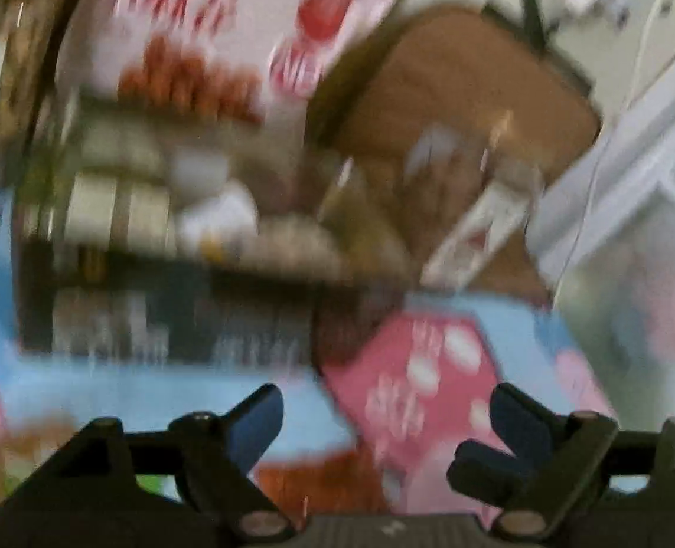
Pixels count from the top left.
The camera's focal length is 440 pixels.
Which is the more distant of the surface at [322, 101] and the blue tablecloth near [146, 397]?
My answer is the surface at [322, 101].
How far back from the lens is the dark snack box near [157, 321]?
17.9 centimetres from the camera.
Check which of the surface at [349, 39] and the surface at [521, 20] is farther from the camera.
It's the surface at [521, 20].
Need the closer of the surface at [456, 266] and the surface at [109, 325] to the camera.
The surface at [109, 325] is the nearer one.
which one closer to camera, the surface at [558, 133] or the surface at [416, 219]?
The closer one is the surface at [416, 219].
